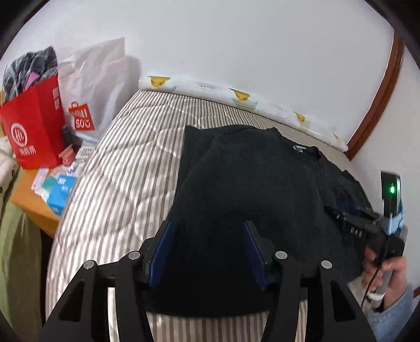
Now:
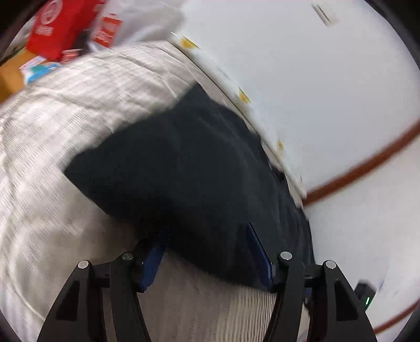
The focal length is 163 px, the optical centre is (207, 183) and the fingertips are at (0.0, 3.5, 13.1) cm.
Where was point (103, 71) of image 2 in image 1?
[101, 185]
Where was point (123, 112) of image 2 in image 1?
[140, 217]
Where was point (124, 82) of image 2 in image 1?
[124, 181]
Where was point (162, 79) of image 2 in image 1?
[159, 146]
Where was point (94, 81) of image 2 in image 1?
[100, 203]
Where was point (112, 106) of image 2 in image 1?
[129, 216]
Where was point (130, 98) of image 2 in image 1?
[138, 196]
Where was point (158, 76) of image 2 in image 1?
[154, 145]
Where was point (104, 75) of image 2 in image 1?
[103, 189]
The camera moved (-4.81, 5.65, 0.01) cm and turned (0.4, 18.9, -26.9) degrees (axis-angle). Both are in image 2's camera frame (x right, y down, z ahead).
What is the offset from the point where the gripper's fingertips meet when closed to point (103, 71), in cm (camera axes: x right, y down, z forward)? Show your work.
Same point in image 1: (101, 185)
Lens distortion: too large to triangulate
Estimated depth ~ 12.3 cm
Right of the camera ~ -11.8 cm
Down from the camera ~ -12.7 cm
From the fingertips = (right, down, depth) - fingertips = (-11.8, -12.7, 12.3) - (0.0, 3.5, 13.1) = (-11.8, -16.2, -0.8) cm
Between the fingers? no
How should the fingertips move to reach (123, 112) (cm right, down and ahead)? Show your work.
Same point in image 1: (140, 217)
Lens distortion: too large to triangulate
Estimated depth ~ 13.0 cm
Right of the camera ~ -8.0 cm
Down from the camera ~ -6.8 cm
From the fingertips = (right, down, depth) - fingertips = (-8.0, -6.8, 13.0) - (0.0, 3.5, 13.1) = (-8.0, -10.3, -0.1) cm
Between the fingers? no
